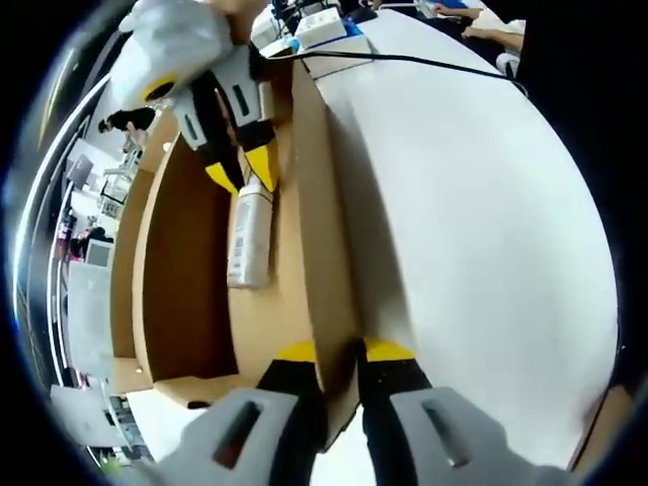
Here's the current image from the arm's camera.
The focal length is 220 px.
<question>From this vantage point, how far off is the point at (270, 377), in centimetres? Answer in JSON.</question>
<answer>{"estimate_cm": 7.0}</answer>
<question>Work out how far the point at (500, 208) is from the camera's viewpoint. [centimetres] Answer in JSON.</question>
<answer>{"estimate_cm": 13.3}</answer>
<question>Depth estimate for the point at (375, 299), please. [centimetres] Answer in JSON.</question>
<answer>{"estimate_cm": 15.1}</answer>
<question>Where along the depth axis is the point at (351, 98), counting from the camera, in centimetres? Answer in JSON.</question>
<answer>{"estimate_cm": 21.3}</answer>
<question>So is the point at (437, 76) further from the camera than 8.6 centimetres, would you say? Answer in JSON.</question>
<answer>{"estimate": true}</answer>
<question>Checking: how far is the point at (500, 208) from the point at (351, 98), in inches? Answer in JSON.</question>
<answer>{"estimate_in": 7.9}</answer>
